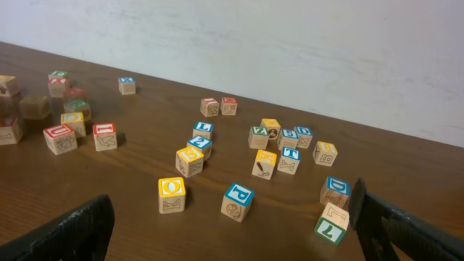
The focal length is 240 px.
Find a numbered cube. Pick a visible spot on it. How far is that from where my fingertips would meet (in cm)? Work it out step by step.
Where the fingertips would meet: pixel (229, 215), depth ≈ 9.5 cm
Numbered cube: pixel (334, 220), depth ≈ 27.9 cm
Ahead = object depth - fingertip depth = 27.9 - 9.5 = 18.4 cm
Right of the fingertips ≈ 12.5 cm
Down from the fingertips ≈ 7.4 cm
Distance = sqrt(ahead^2 + right^2 + down^2) = sqrt(18.4^2 + 12.5^2 + 7.4^2) = 23.4 cm
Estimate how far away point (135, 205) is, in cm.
28.5
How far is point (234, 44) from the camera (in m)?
0.566
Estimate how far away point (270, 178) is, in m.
0.365
